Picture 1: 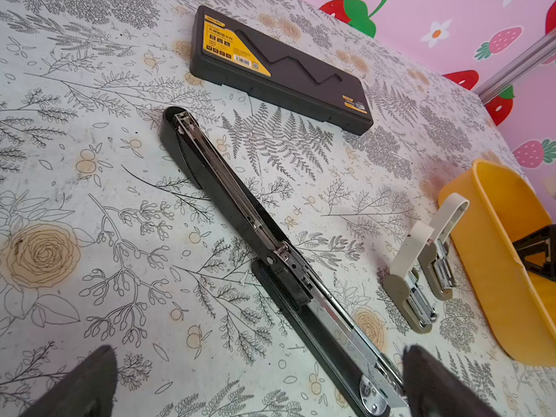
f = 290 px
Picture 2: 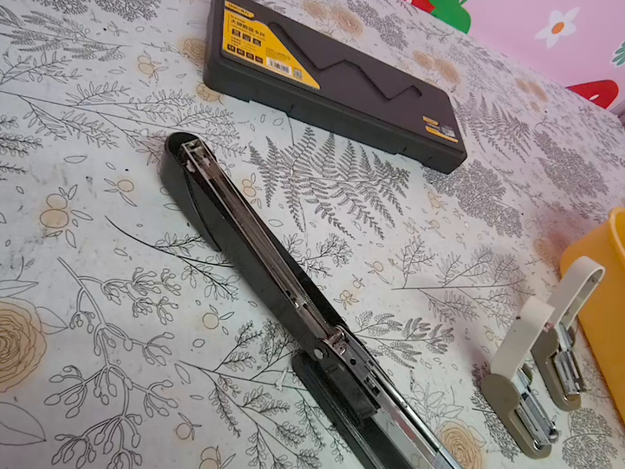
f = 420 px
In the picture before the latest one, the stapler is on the right.
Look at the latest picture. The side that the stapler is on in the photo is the right.
